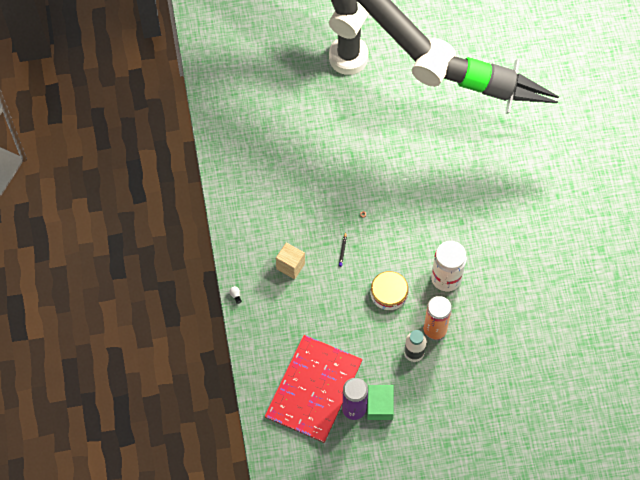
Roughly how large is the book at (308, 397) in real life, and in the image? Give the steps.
Actual size ~ 20.9 cm
Edge pixels: (294, 429), (332, 346)
Size in pixels = sqrt((332 - 294)**2 + (429 - 346)**2) = 91 px
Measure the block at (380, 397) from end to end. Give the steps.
Actual size ~ 7.4 cm
Edge pixels: (380, 385), (380, 419)
Size in pixels = 419 - 385 = 34 px
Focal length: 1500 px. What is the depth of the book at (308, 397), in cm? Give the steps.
Depth = focal length * actual size / size in pixels = 1500 * 20.9 / 91 = 344.5 cm
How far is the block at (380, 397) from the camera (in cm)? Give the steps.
Depth = focal length * actual size / size in pixels = 1500 * 7.4 / 34 = 326.5 cm
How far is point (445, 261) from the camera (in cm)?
328.4
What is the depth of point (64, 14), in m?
4.770
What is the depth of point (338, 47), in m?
3.587
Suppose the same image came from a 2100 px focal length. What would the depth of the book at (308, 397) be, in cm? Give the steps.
Depth = focal length * actual size / size in pixels = 2100 * 20.9 / 91 = 482.3 cm
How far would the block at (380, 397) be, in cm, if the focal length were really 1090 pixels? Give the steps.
Depth = focal length * actual size / size in pixels = 1090 * 7.4 / 34 = 237.2 cm
